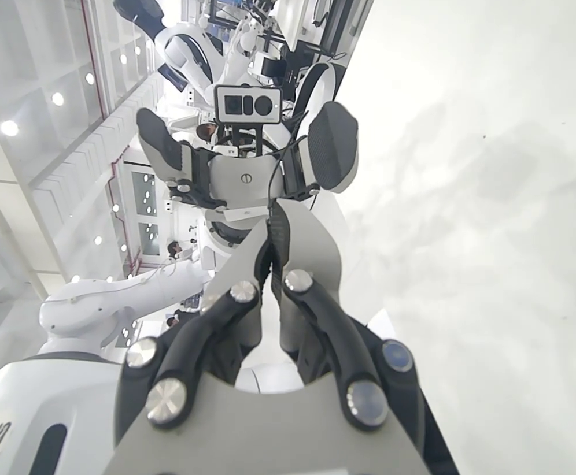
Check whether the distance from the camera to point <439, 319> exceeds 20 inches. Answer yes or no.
No
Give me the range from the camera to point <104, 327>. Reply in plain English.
The range from the camera to point <104, 327> is 19.4 inches.
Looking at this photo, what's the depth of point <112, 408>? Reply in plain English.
The depth of point <112, 408> is 13.8 inches.
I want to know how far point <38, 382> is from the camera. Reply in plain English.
Point <38, 382> lies at roughly 13.7 inches from the camera.
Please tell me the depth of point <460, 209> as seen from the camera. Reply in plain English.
From where the picture was taken, point <460, 209> is about 9.3 inches away.
